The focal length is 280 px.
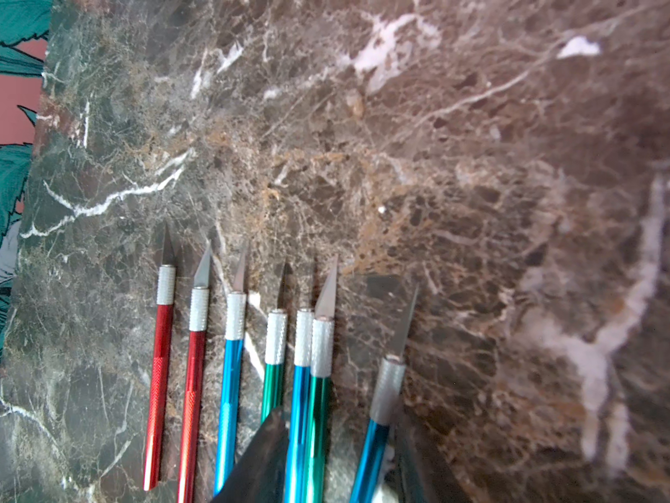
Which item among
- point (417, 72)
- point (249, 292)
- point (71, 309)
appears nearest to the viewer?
point (417, 72)

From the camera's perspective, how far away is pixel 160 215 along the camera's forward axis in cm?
17.9

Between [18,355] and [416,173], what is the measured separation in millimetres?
406

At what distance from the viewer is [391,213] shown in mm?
105

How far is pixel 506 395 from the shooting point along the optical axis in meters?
0.083

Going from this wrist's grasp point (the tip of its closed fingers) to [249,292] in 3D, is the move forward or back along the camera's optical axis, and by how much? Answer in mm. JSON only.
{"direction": "forward", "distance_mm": 42}

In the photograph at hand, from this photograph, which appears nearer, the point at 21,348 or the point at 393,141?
the point at 393,141

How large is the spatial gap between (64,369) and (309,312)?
0.249 m

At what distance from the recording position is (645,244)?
0.072 meters

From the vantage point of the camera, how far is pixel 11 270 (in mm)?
341

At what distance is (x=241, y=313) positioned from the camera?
13.2 cm

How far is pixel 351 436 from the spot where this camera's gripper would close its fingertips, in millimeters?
17

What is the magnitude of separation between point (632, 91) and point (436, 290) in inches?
2.83

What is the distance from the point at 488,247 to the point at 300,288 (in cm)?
7.4

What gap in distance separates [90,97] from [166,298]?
207mm

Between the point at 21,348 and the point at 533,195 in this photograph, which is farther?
the point at 21,348

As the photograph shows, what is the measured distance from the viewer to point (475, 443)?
0.279 ft

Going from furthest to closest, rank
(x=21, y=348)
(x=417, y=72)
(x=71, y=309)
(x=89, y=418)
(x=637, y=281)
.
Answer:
(x=21, y=348), (x=71, y=309), (x=89, y=418), (x=417, y=72), (x=637, y=281)

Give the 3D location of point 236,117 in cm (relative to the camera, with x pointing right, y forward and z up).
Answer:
(-5.3, 15.3, 6.7)

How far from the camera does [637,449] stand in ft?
0.224

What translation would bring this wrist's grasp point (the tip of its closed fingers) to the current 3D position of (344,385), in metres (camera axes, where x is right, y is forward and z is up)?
(0.002, 0.014, 0.005)

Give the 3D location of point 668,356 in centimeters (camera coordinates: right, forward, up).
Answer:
(8.2, 6.7, -2.4)

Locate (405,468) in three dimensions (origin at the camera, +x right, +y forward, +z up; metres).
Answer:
(0.020, 0.077, -0.056)

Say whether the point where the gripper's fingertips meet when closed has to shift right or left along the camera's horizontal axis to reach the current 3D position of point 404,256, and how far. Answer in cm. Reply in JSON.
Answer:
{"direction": "right", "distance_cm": 2.4}

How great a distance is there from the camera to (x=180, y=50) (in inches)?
7.29

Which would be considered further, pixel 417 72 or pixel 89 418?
pixel 89 418

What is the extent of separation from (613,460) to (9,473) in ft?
1.492
